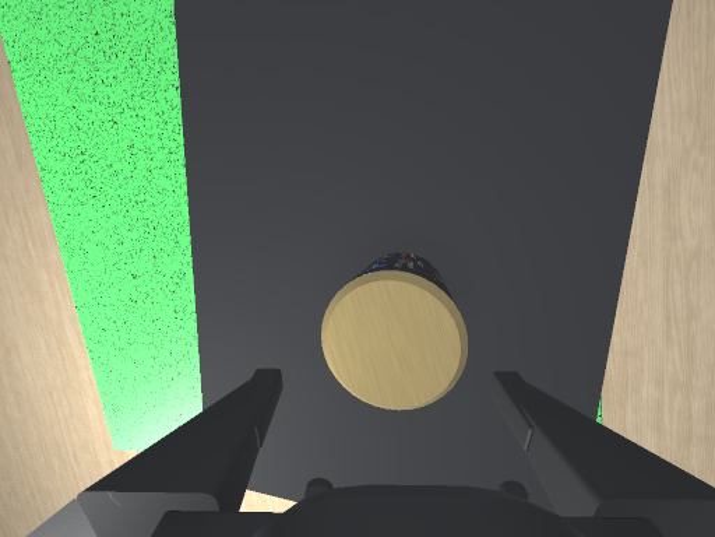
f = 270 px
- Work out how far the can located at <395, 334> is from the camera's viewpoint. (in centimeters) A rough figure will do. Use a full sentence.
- The depth of the can located at <395, 334> is 13 centimeters.
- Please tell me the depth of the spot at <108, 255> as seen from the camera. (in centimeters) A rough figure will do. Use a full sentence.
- The camera sees the spot at <108, 255> at a depth of 31 centimeters.
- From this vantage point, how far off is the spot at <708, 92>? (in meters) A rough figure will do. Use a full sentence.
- The distance from the camera to the spot at <708, 92> is 0.67 meters.
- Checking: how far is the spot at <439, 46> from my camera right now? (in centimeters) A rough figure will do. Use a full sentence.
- The spot at <439, 46> sits 20 centimeters from the camera.
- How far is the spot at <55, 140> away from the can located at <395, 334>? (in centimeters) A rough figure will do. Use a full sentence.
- Between the spot at <55, 140> and the can located at <395, 334>, the distance is 43 centimeters.
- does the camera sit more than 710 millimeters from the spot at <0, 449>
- Yes
